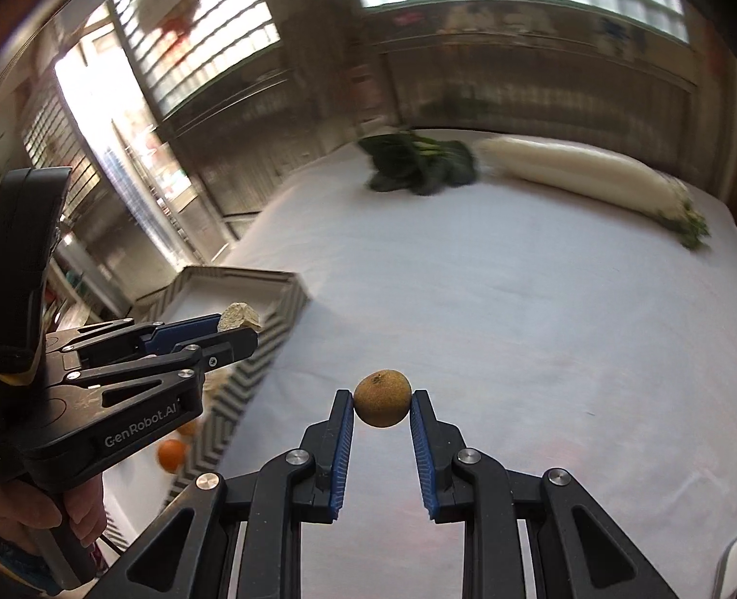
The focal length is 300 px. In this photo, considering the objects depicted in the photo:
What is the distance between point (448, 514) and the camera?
0.199 feet

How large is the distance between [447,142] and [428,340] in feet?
1.018

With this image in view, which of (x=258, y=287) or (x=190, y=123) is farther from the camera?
(x=190, y=123)

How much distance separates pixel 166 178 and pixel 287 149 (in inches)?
56.32

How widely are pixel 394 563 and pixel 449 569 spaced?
3.4cm

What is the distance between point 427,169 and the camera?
0.371 meters

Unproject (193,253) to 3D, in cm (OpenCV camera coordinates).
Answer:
(-122.5, -34.3, 182.5)

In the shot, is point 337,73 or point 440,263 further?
point 337,73

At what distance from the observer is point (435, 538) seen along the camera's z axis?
0.135m

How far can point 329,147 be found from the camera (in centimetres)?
67.8

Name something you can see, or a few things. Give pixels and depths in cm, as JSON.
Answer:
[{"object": "small brown fruit", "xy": [382, 398], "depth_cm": 11.2}, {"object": "white counter", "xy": [519, 320], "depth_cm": 22.1}]

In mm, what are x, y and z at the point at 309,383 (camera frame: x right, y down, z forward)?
(-49, 69, 235)

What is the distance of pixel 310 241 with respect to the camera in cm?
37.6

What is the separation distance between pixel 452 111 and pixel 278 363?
55.5 centimetres

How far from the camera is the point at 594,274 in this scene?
22.5 centimetres

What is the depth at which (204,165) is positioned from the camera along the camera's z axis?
2.966 ft

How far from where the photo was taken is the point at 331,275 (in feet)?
1.044

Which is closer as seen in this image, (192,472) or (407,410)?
(407,410)
